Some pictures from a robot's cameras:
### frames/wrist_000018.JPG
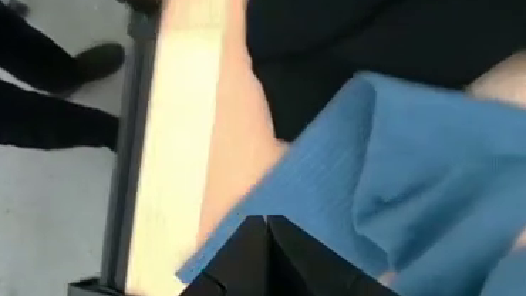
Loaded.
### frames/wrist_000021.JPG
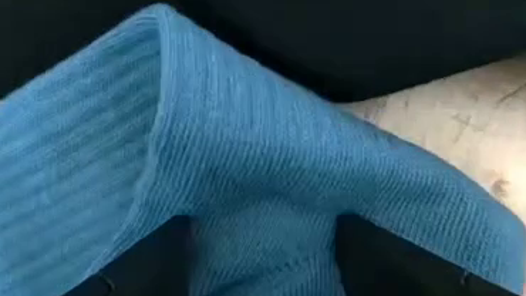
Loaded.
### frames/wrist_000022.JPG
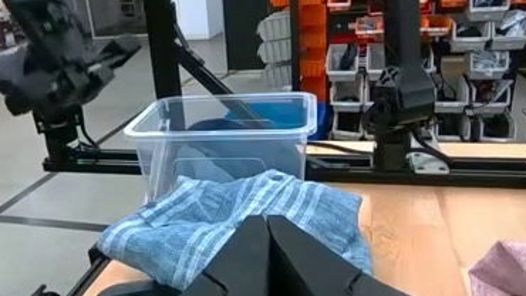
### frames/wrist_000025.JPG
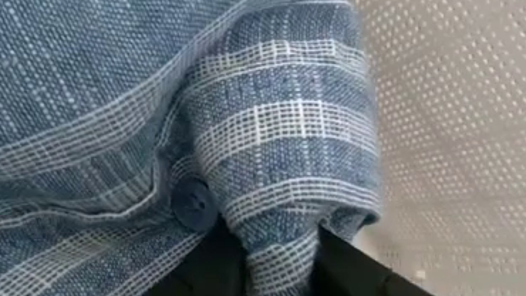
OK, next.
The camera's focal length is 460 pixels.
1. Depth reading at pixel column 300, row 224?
3.2 in.
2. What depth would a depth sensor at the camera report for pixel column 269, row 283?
3.1 in.
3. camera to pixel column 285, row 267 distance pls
3.1 in.
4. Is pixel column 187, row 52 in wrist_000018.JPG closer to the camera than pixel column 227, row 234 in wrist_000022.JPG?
Yes.
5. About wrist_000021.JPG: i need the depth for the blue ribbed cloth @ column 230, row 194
3.9 in.
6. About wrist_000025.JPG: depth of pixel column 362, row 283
2.7 in.
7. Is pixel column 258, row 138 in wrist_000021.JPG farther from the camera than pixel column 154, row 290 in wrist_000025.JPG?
Yes.
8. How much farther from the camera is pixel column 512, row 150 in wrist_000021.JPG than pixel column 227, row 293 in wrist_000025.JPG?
2.1 in.
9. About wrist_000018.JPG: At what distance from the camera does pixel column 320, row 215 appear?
9.9 in.
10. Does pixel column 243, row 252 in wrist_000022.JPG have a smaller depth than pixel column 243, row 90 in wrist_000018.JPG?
Yes.
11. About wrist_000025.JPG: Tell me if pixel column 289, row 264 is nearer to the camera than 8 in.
Yes.
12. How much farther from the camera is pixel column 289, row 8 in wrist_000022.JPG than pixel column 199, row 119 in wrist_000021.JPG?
101.5 in.
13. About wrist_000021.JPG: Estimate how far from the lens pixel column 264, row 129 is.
3.8 in.
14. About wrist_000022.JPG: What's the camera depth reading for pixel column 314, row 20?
102.3 in.
